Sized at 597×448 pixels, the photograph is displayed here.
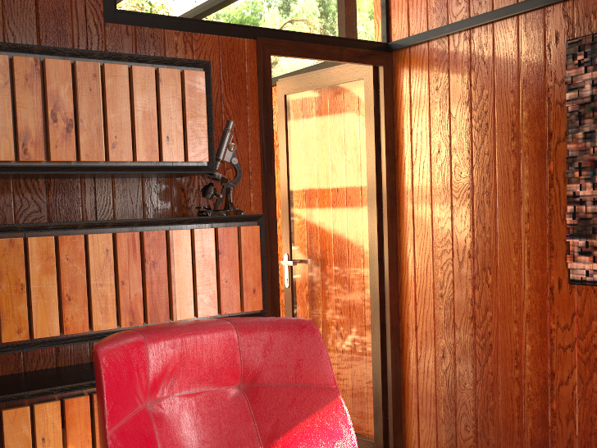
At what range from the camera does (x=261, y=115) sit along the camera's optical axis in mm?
3025

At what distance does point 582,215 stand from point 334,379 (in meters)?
1.37

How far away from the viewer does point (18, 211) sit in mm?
2458

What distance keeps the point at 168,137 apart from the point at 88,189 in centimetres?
40

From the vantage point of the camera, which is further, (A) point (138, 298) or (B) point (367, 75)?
(B) point (367, 75)

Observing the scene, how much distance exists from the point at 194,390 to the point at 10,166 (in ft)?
3.20

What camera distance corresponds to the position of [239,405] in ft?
5.61

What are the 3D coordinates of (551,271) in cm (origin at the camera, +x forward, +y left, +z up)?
(279, -96, -18)

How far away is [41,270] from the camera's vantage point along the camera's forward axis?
2191 mm

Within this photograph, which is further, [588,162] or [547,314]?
[547,314]

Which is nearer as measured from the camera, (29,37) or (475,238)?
(29,37)

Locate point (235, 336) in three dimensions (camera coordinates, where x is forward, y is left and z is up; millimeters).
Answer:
(1726, 150, -268)

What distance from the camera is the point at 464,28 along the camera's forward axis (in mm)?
3076

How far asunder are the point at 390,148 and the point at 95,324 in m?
1.72

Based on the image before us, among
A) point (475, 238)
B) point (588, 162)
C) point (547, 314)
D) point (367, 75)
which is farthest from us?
point (367, 75)

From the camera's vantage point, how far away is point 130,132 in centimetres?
236

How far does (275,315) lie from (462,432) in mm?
977

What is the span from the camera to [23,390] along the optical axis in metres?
2.19

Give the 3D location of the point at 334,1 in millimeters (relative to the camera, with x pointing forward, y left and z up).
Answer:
(3291, -156, 986)

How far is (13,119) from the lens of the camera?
7.14ft

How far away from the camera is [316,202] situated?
377 centimetres

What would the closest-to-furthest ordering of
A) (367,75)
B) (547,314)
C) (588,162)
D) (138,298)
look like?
(138,298) < (588,162) < (547,314) < (367,75)

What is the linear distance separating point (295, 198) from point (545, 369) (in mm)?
1591
